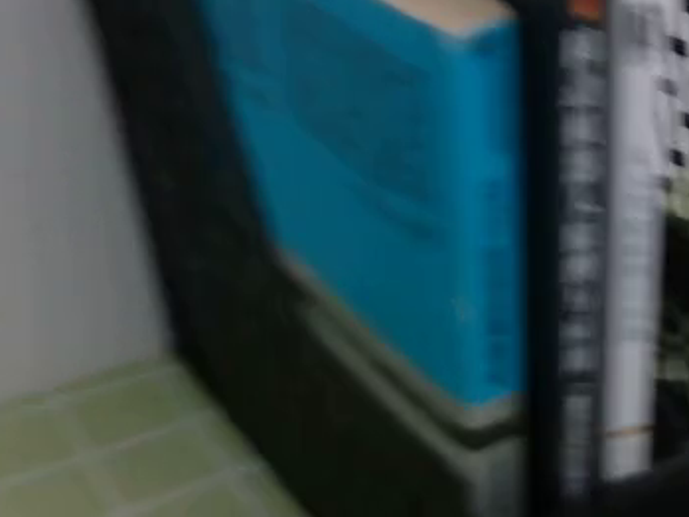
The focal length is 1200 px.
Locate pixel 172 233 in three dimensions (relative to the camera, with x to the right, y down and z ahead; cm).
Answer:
(-7.8, -1.1, 55.4)

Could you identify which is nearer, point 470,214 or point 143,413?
point 470,214

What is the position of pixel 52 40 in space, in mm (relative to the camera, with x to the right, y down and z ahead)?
(-121, -90, 517)

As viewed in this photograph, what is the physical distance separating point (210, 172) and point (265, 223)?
38mm

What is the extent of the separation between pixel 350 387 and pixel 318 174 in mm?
82

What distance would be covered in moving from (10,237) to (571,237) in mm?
300

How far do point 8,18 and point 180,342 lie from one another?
18.6 centimetres

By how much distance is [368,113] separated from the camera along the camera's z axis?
1.168 feet

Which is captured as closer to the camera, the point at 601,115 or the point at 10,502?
the point at 601,115

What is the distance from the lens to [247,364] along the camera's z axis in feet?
1.746

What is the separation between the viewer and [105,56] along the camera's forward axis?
52.4 centimetres

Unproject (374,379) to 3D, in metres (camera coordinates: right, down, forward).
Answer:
(0.010, 0.042, 0.415)

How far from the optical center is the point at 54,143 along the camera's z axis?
1.767ft

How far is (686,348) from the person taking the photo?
59.1 cm

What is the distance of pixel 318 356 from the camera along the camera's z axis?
45.3 centimetres

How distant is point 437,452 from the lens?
0.386m

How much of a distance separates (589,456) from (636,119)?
4.36 inches

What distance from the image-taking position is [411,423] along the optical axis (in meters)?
0.398

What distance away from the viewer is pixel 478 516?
1.227 ft

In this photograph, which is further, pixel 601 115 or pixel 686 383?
pixel 686 383

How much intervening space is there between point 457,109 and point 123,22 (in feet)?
0.702
